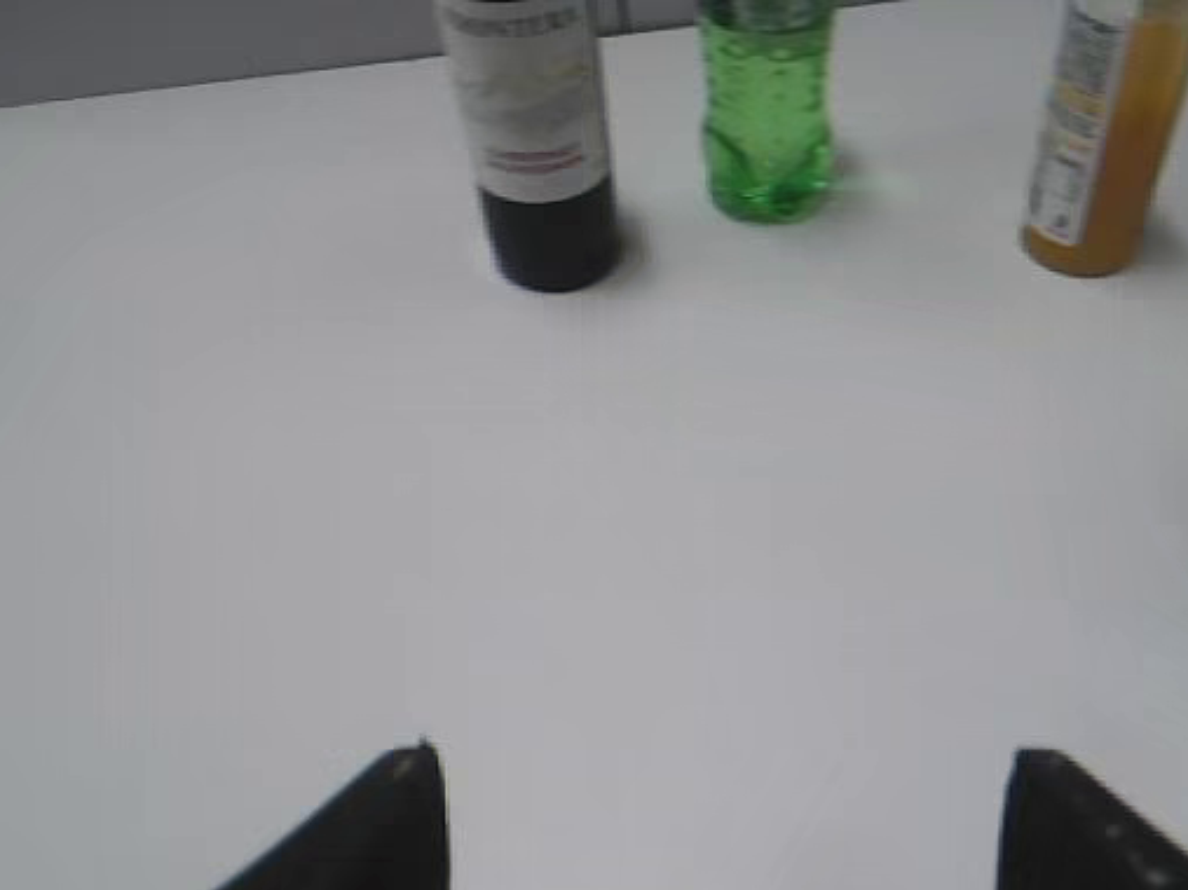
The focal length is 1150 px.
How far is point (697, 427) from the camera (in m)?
0.495
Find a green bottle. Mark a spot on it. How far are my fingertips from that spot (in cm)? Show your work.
Where the fingertips would meet: pixel (721, 839), depth ~ 12.0 cm
Green bottle: pixel (769, 153), depth ~ 56.6 cm
Ahead = object depth - fingertip depth = 56.6 - 12.0 = 44.6 cm
Right of the fingertips ~ 3.2 cm
Down from the fingertips ~ -21.7 cm
Distance = sqrt(ahead**2 + right**2 + down**2) = sqrt(44.6**2 + 3.2**2 + (-21.7)**2) = 49.7 cm
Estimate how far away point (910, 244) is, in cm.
57.2
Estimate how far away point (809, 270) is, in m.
0.561
